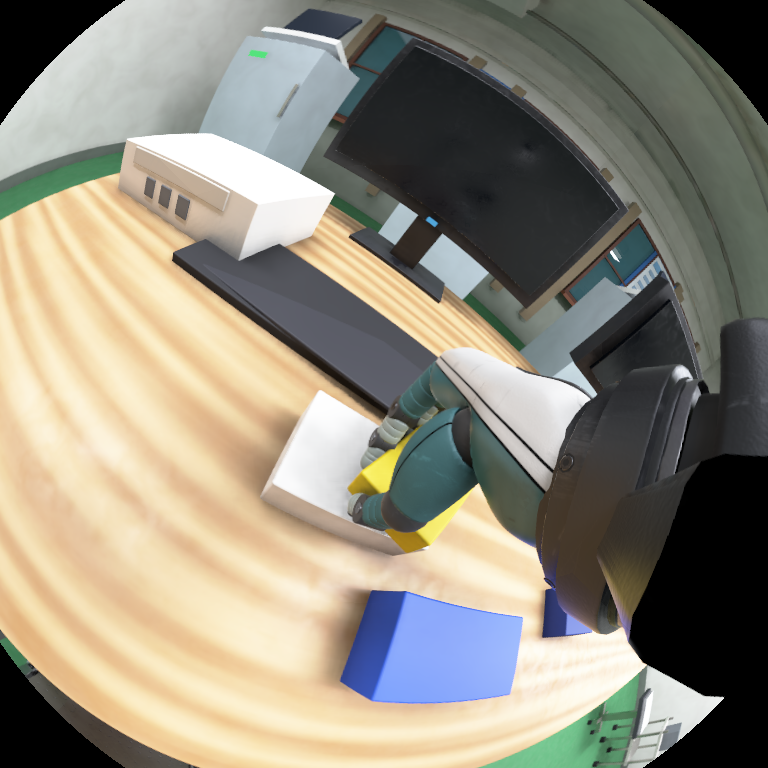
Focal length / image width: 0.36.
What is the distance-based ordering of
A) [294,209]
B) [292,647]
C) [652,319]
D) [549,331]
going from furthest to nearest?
1. [549,331]
2. [652,319]
3. [294,209]
4. [292,647]

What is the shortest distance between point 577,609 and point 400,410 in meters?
0.137

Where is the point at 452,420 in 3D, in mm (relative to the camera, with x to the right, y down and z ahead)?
(23, 12, 90)

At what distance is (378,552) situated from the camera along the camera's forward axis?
21.8 cm

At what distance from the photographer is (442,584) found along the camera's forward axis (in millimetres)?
227

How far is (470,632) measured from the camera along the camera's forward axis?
0.157 meters

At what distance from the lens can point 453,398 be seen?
10.4 cm

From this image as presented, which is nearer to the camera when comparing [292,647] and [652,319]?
[292,647]

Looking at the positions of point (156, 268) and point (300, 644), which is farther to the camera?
point (156, 268)

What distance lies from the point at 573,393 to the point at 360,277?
0.474m

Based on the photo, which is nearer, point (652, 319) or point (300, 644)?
point (300, 644)

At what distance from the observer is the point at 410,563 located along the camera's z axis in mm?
226

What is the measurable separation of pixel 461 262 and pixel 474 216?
126.7cm

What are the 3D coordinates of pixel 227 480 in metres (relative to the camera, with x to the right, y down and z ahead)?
(-0.121, 0.075, 0.184)

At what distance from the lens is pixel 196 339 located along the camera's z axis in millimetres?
232

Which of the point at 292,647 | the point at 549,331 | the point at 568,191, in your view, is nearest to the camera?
the point at 292,647

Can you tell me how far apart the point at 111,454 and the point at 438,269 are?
1.845 meters

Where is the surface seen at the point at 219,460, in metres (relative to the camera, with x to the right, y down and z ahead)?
(-0.130, 0.061, 0.189)

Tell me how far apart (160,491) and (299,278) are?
30.9cm

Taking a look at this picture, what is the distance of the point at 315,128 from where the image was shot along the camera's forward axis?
55.25 inches

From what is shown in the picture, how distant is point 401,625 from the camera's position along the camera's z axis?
141 millimetres

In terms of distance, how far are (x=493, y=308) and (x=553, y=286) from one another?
3.111ft

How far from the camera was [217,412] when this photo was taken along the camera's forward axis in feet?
0.687
